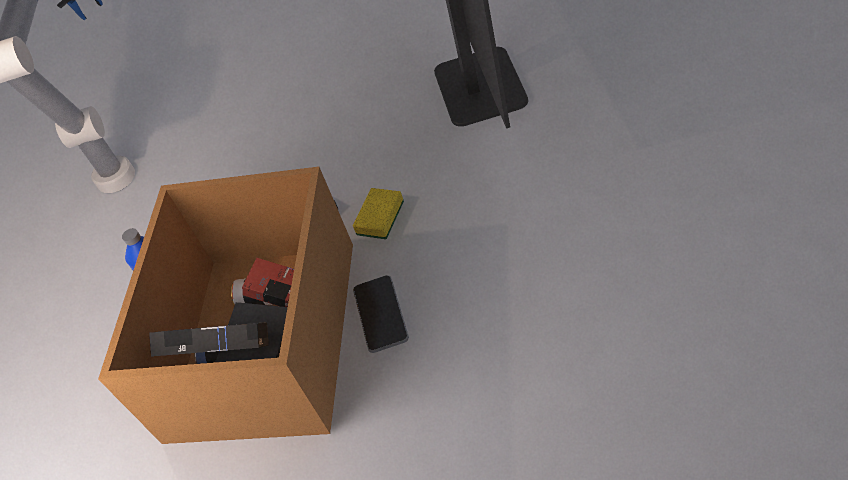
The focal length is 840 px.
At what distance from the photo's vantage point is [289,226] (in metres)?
1.581

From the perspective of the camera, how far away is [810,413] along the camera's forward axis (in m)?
1.240

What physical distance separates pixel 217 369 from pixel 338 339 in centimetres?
28.7

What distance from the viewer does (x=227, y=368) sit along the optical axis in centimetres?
123.6

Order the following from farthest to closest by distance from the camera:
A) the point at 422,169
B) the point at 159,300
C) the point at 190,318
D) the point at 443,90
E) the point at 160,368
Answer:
the point at 443,90 → the point at 422,169 → the point at 190,318 → the point at 159,300 → the point at 160,368

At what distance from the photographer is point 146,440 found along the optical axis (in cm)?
145.0

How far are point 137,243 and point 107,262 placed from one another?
0.805 feet

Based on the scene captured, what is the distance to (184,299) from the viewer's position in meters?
1.543

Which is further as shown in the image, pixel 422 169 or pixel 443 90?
pixel 443 90

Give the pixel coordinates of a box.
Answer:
(209,339)

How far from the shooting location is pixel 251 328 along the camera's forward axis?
1.323 meters

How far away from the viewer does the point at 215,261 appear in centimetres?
167.4

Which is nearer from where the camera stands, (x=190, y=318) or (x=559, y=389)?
(x=559, y=389)

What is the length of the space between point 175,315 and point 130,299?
5.84 inches

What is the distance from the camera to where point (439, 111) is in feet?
6.009

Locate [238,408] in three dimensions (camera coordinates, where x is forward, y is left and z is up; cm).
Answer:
(132.7, 29.2, -26.5)

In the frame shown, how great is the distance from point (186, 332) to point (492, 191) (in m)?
0.645

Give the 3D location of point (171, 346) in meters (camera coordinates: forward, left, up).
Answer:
(1.347, 0.403, -0.170)

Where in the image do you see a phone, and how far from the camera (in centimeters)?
(380,314), 150.7 centimeters
